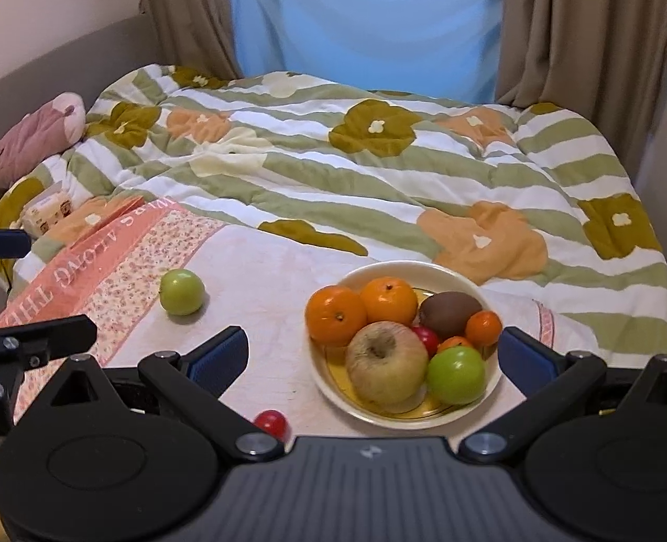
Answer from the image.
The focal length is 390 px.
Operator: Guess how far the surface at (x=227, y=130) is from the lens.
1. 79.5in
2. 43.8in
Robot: 2
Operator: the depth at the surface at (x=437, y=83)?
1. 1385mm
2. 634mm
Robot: 1
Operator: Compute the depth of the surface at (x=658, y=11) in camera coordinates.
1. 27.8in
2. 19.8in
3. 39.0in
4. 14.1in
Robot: 1
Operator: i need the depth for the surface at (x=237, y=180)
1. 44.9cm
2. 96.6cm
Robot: 2
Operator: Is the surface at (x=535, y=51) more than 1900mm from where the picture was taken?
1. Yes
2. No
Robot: 2
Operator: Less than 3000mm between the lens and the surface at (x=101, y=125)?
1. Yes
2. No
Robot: 1
